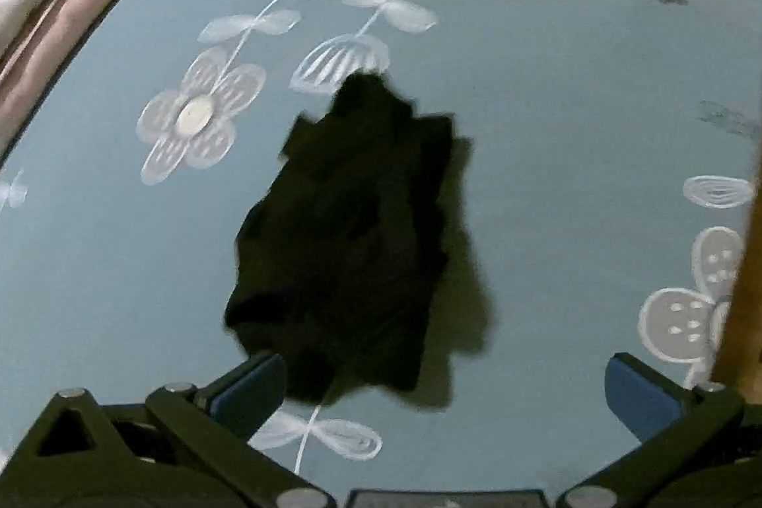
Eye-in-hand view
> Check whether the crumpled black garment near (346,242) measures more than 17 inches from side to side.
No.
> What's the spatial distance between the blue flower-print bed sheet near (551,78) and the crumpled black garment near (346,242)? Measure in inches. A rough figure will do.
11 inches.
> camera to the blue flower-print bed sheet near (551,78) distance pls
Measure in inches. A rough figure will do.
20 inches.
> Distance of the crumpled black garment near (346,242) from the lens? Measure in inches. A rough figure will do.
15 inches.
